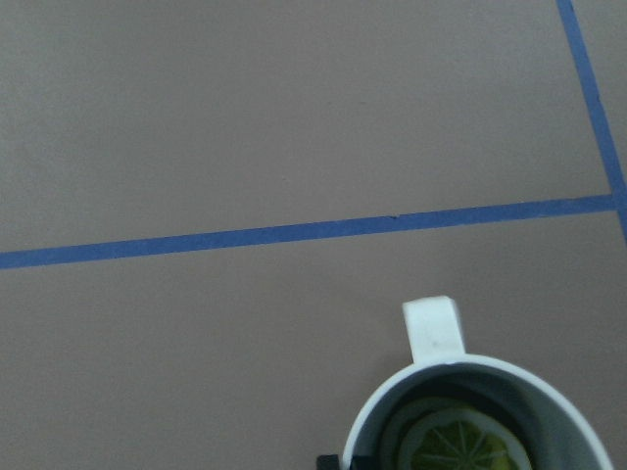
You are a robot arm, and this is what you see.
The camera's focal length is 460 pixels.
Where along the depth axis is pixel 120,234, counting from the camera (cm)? 26.9 centimetres.
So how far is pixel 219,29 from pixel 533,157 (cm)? 21.7 centimetres.
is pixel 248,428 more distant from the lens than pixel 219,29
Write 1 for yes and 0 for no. 0
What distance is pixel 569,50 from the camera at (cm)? 29.5 centimetres.
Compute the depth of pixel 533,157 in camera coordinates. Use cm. 27.6 centimetres.
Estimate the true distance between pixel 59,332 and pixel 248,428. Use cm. 11.9 centimetres.
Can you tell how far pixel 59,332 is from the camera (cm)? 25.5 centimetres.
